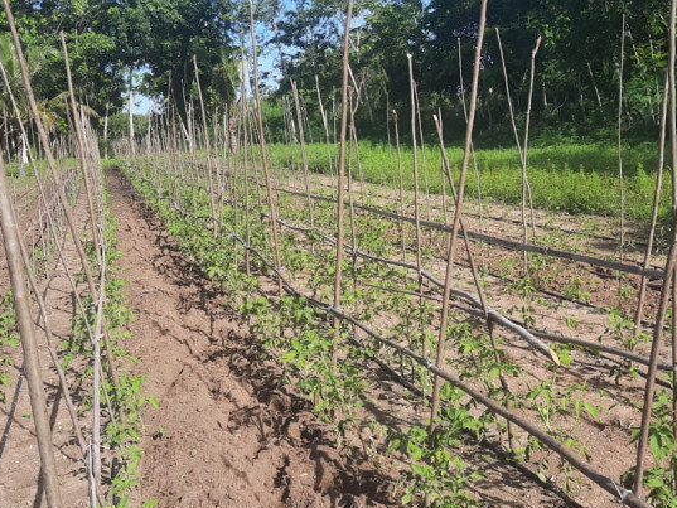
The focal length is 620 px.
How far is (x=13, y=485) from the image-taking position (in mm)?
2860

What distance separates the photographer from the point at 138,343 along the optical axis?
14.5 ft

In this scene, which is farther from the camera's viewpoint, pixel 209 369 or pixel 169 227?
pixel 169 227

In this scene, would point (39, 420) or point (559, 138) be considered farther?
point (559, 138)

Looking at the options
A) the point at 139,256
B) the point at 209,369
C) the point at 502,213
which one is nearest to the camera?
the point at 209,369

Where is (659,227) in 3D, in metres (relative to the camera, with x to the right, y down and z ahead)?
(3.83, -0.31, 7.37)

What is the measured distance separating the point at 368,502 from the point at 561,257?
162 inches

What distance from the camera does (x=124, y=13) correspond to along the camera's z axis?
2984 centimetres

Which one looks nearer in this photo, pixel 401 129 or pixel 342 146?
pixel 342 146

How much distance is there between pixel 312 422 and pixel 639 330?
2512 millimetres

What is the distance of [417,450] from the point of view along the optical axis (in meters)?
2.28

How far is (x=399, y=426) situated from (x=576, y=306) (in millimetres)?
2499

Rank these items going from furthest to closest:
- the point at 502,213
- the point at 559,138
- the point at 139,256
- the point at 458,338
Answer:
1. the point at 559,138
2. the point at 502,213
3. the point at 139,256
4. the point at 458,338

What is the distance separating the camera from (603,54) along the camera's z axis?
52.4ft

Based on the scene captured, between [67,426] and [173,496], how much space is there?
1.09 metres

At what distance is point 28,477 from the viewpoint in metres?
2.94

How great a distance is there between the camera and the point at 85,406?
11.2ft

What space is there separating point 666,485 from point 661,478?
0.55ft

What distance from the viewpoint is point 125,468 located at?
294cm

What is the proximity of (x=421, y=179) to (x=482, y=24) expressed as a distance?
1075 cm

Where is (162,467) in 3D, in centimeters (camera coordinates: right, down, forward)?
(-84, 101, 292)

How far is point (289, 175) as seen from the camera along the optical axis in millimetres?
17960

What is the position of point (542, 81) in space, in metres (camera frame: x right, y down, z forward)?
(6.48, -5.48, 19.71)
